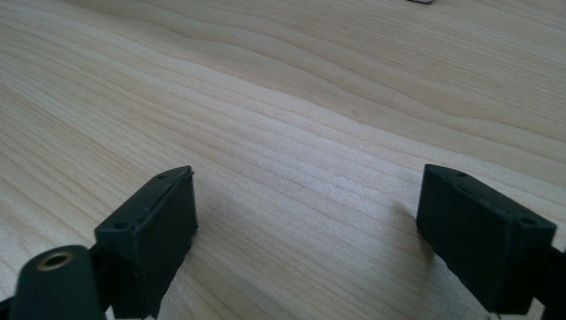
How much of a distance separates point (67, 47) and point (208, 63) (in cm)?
7.4

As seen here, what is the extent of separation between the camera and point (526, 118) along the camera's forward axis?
0.126 m

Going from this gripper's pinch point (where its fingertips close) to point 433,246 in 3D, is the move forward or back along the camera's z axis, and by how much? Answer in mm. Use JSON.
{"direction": "back", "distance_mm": 23}

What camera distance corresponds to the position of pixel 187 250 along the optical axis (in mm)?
96

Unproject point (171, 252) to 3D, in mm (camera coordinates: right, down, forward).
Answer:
(-28, 24, 73)

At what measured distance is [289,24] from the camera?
156mm

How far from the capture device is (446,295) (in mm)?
92

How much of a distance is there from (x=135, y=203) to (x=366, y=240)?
0.073 m

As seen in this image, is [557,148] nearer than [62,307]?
No

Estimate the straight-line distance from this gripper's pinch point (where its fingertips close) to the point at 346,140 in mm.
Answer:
24

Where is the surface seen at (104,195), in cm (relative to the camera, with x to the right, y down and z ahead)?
(-6.6, 1.3, 10.8)

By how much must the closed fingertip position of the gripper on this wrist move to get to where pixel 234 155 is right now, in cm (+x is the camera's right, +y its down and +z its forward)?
(-2.8, -0.8, 0.4)

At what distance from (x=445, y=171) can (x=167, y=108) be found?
11.0 centimetres

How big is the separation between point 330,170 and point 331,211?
0.017m

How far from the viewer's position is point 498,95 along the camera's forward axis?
0.132m

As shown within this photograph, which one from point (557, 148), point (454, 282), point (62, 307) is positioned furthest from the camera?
point (557, 148)

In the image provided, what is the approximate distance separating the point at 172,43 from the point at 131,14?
3.6 centimetres

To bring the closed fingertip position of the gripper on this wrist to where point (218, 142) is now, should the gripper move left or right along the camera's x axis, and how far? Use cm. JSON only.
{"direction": "left", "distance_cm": 3.5}

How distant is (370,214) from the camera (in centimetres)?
10.5

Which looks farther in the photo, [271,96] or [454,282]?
[271,96]

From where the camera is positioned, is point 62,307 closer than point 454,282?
Yes

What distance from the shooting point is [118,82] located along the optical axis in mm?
135

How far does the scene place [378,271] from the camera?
0.095 meters

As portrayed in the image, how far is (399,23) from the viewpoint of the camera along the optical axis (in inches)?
6.17

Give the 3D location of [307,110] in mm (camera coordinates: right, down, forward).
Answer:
(11, -22, 127)

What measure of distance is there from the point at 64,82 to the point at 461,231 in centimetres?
16.8

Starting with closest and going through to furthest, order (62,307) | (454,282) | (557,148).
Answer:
1. (62,307)
2. (454,282)
3. (557,148)
